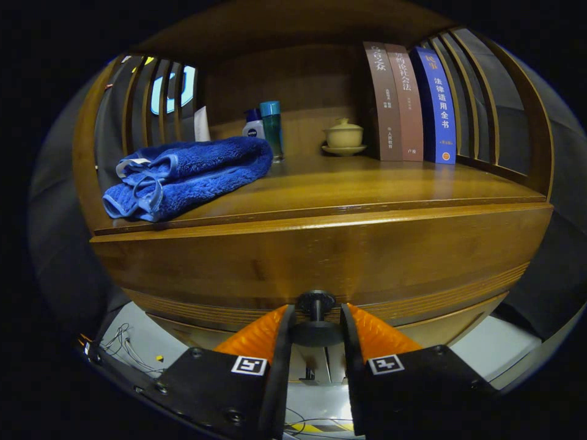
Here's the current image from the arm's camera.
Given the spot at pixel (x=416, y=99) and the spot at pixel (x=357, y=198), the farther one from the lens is the spot at pixel (x=416, y=99).
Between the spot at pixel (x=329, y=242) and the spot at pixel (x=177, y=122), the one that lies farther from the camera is the spot at pixel (x=177, y=122).
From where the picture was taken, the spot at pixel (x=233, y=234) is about 0.11 m away.
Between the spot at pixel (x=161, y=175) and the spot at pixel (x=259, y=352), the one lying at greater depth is the spot at pixel (x=161, y=175).
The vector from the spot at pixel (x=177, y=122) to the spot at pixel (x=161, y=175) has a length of 0.27 m.
